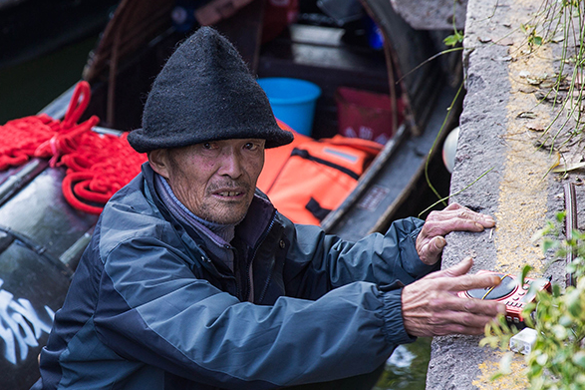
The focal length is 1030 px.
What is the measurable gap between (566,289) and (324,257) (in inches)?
41.2

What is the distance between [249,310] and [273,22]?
5.19m

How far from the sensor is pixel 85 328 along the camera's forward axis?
220cm

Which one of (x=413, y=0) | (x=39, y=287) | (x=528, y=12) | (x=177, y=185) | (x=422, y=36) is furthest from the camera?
(x=422, y=36)

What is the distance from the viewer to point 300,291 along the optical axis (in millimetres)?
2562

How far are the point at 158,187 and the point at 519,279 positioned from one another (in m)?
0.81

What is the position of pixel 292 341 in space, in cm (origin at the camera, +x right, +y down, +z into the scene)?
(0, 28, 194)

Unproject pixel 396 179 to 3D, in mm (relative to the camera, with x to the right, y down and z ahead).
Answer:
(477, -71, 4930)

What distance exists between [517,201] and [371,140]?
12.1ft

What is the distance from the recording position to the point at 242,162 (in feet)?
7.62

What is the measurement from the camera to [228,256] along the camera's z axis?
2322 mm

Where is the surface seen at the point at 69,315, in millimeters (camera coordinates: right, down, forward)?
(-497, 269, 2250)

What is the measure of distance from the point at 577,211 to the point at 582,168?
261mm

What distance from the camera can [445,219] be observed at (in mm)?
2412

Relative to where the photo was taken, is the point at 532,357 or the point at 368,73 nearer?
the point at 532,357

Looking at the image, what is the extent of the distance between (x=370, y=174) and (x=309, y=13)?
2.86 meters

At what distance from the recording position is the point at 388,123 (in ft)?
20.0

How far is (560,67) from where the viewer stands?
2808 millimetres

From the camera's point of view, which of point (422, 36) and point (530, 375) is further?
point (422, 36)

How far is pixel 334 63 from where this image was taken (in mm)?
6526

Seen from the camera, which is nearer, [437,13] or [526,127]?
[526,127]

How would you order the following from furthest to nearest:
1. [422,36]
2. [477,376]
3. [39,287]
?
[422,36] → [39,287] → [477,376]

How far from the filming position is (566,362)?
1444 mm
